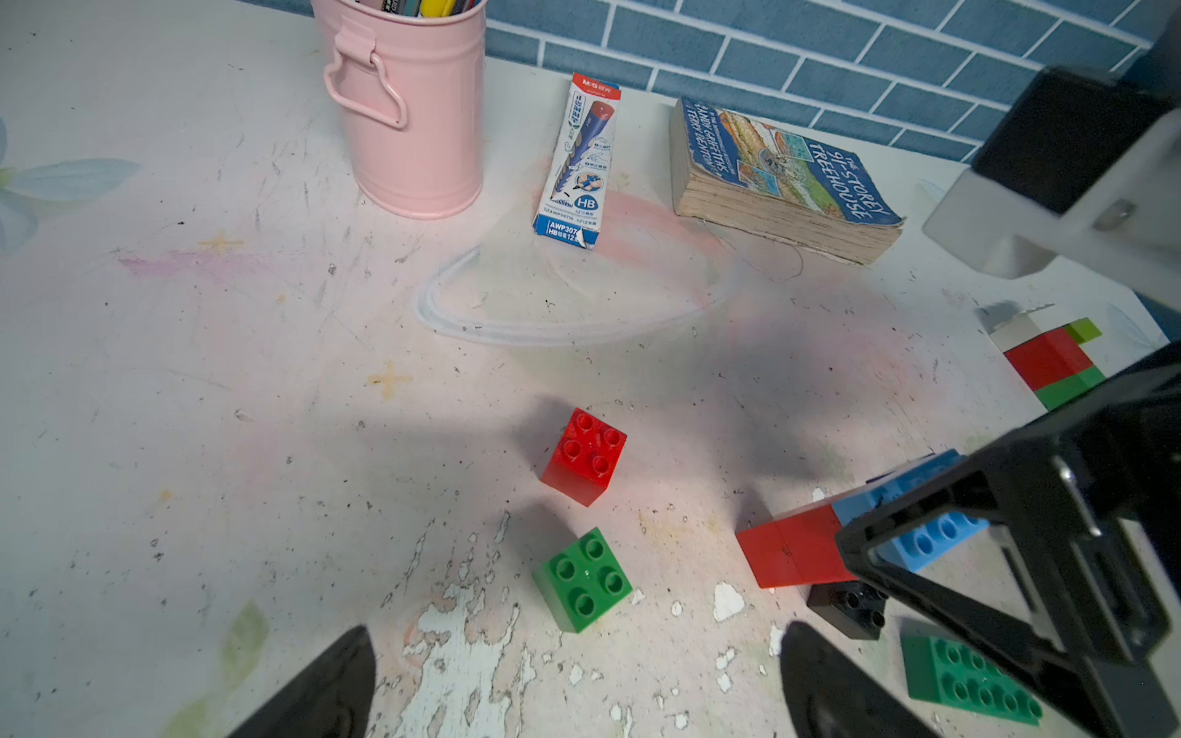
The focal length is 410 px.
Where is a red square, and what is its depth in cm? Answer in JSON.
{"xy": [584, 459], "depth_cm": 21.5}
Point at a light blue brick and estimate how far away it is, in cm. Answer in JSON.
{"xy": [649, 37], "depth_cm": 43.3}
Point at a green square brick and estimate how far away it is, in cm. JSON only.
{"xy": [584, 585], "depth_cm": 19.0}
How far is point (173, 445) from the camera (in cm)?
21.2
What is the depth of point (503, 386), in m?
0.264
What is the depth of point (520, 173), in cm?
34.6
